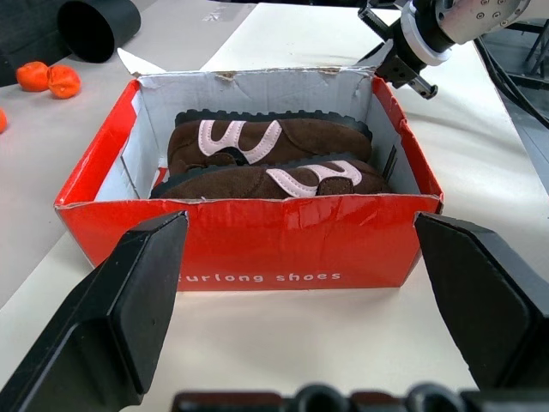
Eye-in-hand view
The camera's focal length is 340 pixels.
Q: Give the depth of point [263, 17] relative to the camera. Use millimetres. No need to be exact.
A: 586 mm.
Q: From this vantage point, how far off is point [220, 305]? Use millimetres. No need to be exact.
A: 212 mm.
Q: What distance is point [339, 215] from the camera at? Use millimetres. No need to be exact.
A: 172 mm.
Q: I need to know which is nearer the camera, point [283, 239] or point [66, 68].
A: Point [283, 239].
